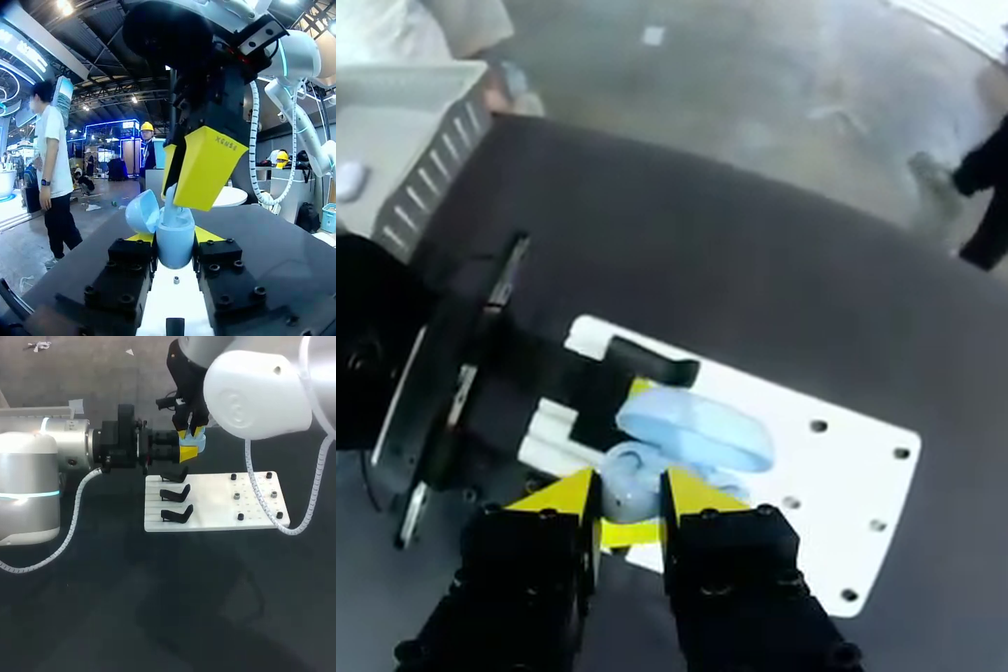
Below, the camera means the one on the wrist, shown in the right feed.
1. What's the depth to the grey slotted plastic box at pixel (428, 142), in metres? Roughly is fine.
0.26 m
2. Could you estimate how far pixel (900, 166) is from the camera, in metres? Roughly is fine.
1.16 m
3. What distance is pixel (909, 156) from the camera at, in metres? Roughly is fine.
1.17 m
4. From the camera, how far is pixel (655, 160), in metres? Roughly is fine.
0.35 m
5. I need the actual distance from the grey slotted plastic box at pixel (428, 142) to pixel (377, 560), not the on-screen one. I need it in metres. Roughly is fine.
0.36 m
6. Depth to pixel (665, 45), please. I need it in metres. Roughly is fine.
1.28 m
